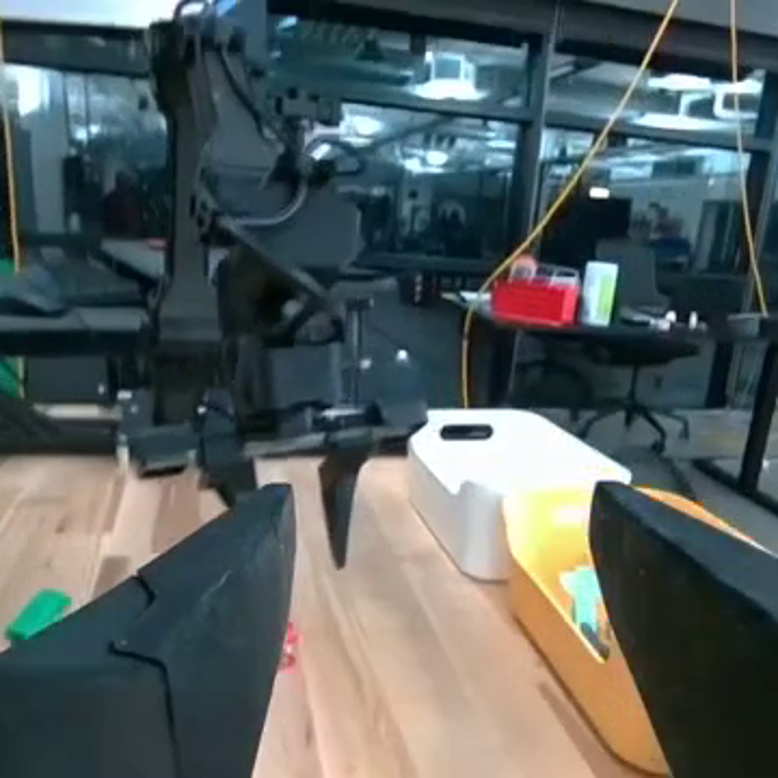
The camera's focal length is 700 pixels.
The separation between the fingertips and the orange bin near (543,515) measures sixteen inches.
